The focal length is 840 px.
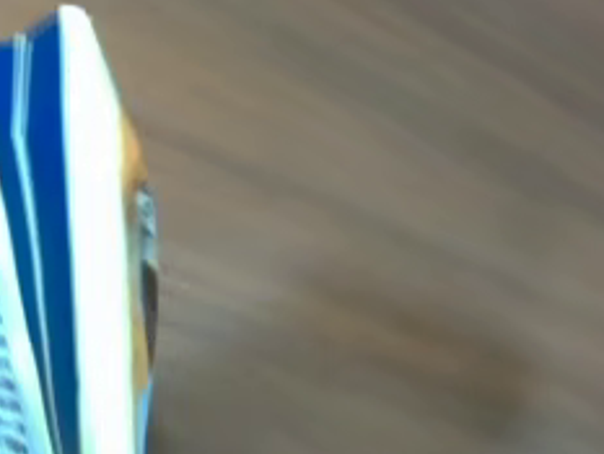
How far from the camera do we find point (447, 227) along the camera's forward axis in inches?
15.86

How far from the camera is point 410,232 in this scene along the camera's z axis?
0.39 metres

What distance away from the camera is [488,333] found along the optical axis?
410 millimetres

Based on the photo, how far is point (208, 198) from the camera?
0.33 meters

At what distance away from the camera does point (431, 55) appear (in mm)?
411

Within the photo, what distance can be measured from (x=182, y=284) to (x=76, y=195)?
224 mm

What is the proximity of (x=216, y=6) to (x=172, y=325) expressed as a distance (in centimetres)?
12.8

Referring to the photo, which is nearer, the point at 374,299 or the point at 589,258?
the point at 374,299

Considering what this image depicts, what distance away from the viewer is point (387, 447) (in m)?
0.36

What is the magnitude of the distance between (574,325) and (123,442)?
39.0 centimetres

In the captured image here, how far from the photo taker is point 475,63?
1.402 feet

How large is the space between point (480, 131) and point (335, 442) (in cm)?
16.5

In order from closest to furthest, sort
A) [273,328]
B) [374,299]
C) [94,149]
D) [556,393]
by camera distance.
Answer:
[94,149] < [273,328] < [374,299] < [556,393]

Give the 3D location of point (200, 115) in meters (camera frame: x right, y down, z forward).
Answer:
(-0.040, -0.043, 0.330)

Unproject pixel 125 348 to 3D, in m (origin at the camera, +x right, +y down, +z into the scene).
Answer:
(-0.019, 0.013, 0.091)

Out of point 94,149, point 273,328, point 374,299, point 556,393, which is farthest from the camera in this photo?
point 556,393

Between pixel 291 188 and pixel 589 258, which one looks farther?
pixel 589 258

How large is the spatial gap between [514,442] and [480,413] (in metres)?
0.03

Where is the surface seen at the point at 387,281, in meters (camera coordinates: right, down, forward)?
(0.035, 0.024, 0.377)

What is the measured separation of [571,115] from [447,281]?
123 mm

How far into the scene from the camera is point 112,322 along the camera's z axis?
0.09m

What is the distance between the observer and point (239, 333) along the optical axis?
1.072 ft
